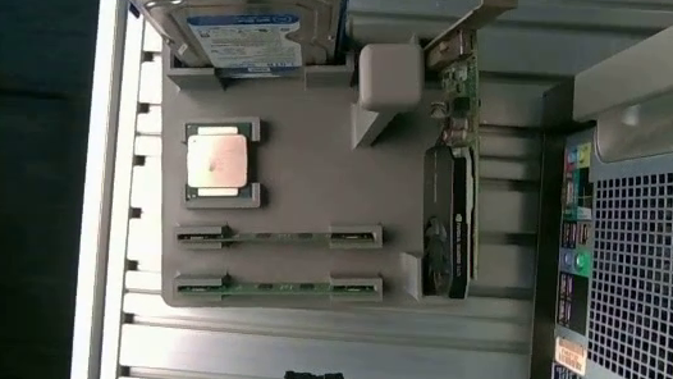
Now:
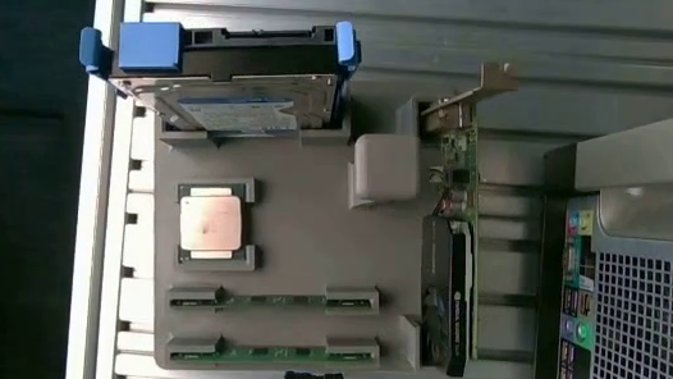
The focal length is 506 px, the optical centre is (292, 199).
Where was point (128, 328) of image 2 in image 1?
[136, 268]
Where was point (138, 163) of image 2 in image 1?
[146, 106]
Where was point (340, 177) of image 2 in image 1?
[344, 116]
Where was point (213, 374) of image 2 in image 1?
[219, 312]
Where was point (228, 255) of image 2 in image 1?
[234, 192]
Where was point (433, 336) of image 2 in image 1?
[434, 266]
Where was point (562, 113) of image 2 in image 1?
[561, 55]
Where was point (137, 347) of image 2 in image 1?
[145, 286]
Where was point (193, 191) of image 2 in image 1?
[201, 130]
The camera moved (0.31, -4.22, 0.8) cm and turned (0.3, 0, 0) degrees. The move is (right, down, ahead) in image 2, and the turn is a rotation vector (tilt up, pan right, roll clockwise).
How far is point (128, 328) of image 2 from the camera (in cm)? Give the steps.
Match in image 1: (136, 268)
Lens distortion: small
With the camera's turn undone = (136, 268) rotated by (-0.3, 0, 0) degrees = (136, 271)
Disparity in y = 271 - 328 = -57 px
Pixels from centre = 271 - 199 = 72 px
Depth = (focal length * move down - pixels from centre * move ahead) / disparity = (506 * (-4.22) - 72 * 0.8) / (-57) = (-2135.32 - 57.6) / (-57) = -2192.92 / (-57) = 38.5 cm
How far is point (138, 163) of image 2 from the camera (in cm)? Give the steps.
Match in image 1: (146, 106)
Lens distortion: small
With the camera's turn undone = (146, 106) rotated by (-0.3, 0, 0) degrees = (146, 109)
Disparity in y = 109 - 163 = -54 px
Pixels from centre = 109 - 199 = -90 px
Depth = (focal length * move down - pixels from centre * move ahead) / disparity = (506 * (-4.22) - (-90) * 0.8) / (-54) = (-2135.32 - (-72)) / (-54) = -2063.32 / (-54) = 38.2 cm
